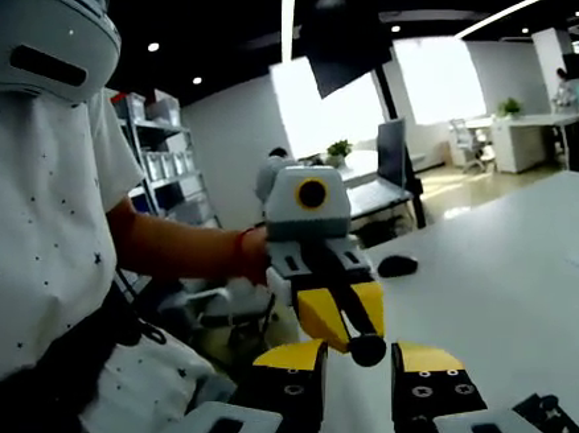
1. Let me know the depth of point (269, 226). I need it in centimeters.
24.4 cm
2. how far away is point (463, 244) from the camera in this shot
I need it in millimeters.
623 mm
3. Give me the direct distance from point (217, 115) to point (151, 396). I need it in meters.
4.698 m
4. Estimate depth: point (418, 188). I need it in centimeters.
93.7 cm
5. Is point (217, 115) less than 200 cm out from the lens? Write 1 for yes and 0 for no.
0
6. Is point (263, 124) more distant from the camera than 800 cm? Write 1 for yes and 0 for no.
0
